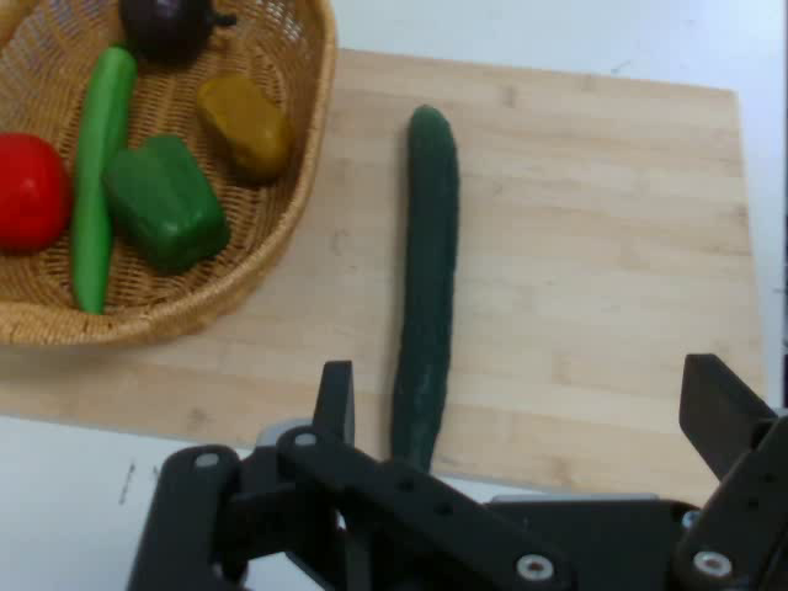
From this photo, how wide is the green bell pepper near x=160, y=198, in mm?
approximately 68 mm
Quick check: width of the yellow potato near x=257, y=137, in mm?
approximately 46 mm
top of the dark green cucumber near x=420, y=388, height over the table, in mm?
approximately 39 mm
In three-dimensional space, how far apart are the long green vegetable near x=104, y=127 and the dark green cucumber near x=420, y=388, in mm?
approximately 309 mm
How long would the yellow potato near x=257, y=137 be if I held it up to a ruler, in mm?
approximately 86 mm
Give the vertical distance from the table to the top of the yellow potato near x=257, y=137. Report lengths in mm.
approximately 65 mm
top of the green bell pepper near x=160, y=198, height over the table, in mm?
approximately 69 mm
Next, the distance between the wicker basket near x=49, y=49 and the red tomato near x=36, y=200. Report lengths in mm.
approximately 180 mm
